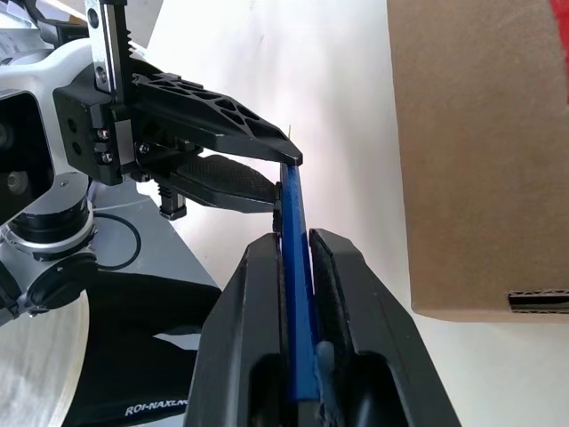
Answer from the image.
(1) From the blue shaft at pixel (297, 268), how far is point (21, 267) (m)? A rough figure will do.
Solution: About 0.29 metres.
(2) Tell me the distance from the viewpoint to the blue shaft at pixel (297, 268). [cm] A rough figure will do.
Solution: About 8 centimetres.
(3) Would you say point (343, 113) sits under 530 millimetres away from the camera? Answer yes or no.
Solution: Yes.
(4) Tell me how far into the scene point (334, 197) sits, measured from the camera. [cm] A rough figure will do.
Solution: About 25 centimetres.
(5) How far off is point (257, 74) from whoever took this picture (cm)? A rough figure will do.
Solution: About 37 centimetres.
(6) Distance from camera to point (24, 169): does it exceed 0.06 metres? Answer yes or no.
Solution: Yes.
